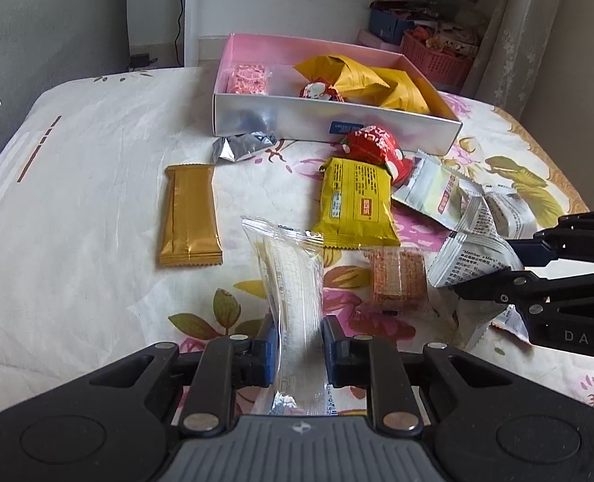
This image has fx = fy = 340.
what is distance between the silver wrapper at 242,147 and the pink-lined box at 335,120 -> 9.1 centimetres
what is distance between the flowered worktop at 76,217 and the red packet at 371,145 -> 25.1 centimetres
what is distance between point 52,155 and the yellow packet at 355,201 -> 28.8 centimetres
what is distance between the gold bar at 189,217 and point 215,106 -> 11.4 centimetres
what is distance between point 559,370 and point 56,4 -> 89.0 centimetres
